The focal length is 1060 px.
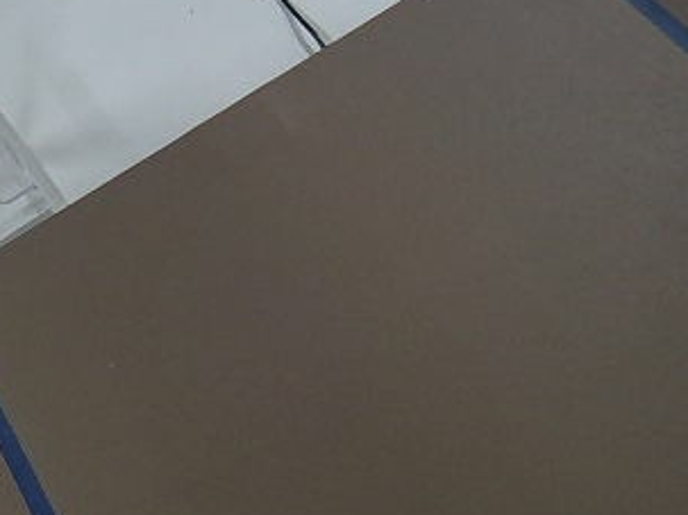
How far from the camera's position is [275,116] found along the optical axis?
584mm

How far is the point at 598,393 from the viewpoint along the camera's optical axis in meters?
0.477

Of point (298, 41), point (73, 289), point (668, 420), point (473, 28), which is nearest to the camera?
point (668, 420)

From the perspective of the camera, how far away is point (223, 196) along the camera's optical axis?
56.2 cm

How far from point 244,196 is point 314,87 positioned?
0.252 feet

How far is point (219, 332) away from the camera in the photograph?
0.520 meters

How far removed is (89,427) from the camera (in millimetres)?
503

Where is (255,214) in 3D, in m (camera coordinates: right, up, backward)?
(-0.046, 0.022, -0.553)

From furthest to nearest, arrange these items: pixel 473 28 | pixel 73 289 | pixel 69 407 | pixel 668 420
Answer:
pixel 473 28 → pixel 73 289 → pixel 69 407 → pixel 668 420

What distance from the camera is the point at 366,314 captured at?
1.685 feet

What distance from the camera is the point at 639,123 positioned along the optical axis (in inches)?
21.54

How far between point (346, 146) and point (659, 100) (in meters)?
0.159

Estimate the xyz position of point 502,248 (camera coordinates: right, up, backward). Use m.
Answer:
(0.077, 0.004, -0.522)

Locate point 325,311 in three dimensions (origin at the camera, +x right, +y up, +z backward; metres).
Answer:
(-0.009, -0.027, -0.517)

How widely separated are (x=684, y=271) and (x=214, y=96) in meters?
0.356

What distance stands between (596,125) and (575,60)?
44 millimetres

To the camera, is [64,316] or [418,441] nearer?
[418,441]

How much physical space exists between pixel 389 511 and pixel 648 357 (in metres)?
0.135

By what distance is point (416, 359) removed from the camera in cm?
49.8

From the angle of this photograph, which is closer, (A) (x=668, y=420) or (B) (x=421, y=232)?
(A) (x=668, y=420)

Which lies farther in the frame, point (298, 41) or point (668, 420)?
point (298, 41)

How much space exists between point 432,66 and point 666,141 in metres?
0.128

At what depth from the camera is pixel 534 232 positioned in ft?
1.718
